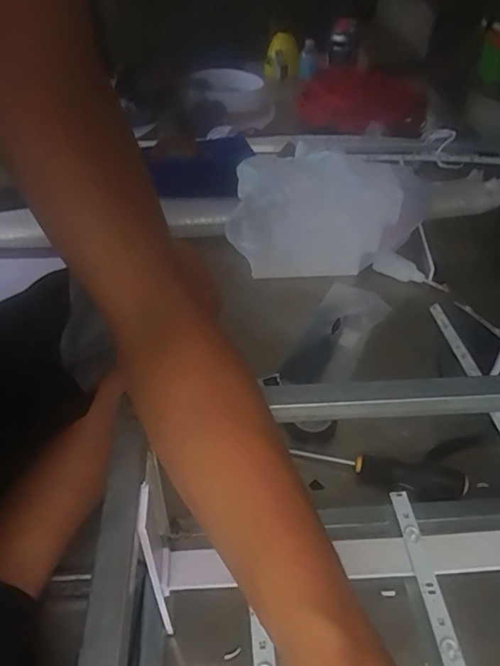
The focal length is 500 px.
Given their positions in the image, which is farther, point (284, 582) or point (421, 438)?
point (421, 438)

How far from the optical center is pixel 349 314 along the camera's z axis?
0.684m

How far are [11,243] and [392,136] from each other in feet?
2.641

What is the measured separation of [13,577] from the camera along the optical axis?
418 millimetres

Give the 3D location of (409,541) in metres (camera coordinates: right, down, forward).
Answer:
(0.117, 0.154, 0.366)

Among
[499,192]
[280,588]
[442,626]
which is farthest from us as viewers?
[499,192]

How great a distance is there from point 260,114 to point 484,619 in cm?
106.7

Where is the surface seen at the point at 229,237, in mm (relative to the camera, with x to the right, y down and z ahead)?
(-31, -143, 747)

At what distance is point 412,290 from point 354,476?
33.8 cm

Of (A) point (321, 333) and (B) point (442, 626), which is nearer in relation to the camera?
(B) point (442, 626)

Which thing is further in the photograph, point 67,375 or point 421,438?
point 421,438

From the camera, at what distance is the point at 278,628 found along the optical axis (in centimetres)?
22.4

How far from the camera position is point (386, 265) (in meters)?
0.762

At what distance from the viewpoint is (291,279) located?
747 mm

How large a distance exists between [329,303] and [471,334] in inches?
7.58

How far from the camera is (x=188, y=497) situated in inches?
10.47

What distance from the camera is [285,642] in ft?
0.724

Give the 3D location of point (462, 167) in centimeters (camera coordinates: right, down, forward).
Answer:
(41.5, -32.5, 97.3)

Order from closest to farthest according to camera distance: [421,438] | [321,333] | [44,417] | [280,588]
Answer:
1. [280,588]
2. [44,417]
3. [421,438]
4. [321,333]

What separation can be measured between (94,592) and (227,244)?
57.4cm

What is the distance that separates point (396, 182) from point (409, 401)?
457mm

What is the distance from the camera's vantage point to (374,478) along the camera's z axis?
0.516 meters

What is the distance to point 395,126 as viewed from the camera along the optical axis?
1106 mm
